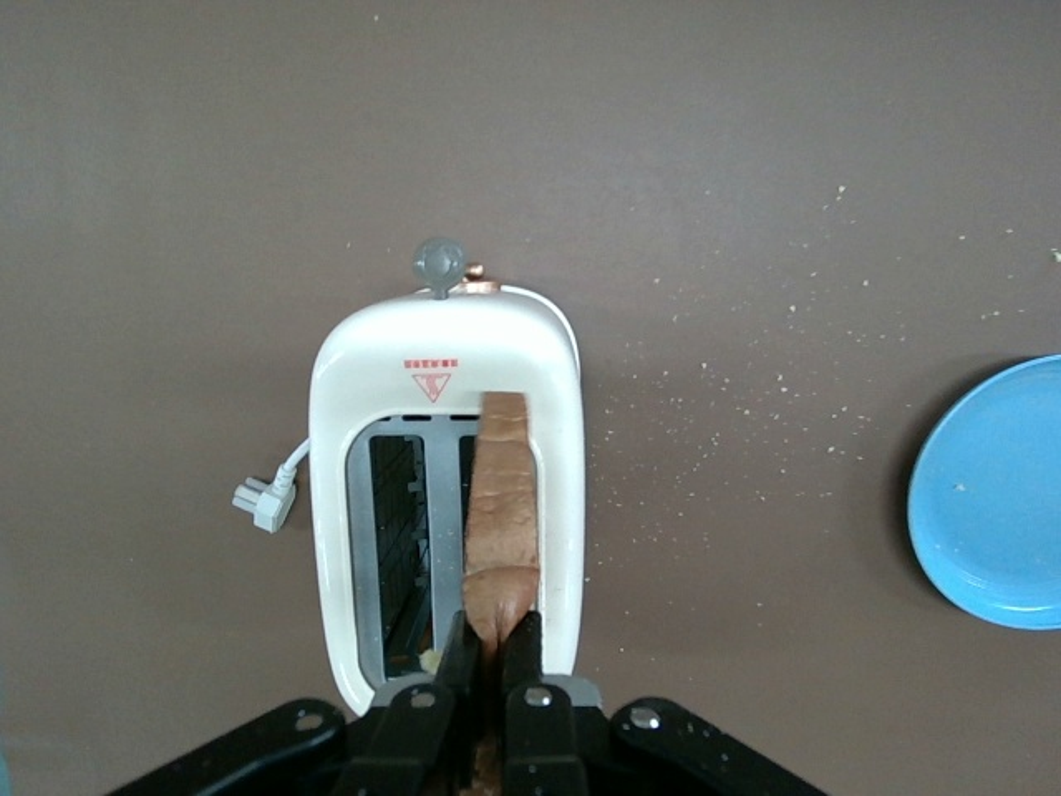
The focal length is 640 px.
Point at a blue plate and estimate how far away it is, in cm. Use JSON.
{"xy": [985, 488], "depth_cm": 45.1}
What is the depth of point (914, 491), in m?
0.436
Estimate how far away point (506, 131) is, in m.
0.416
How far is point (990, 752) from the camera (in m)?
0.500
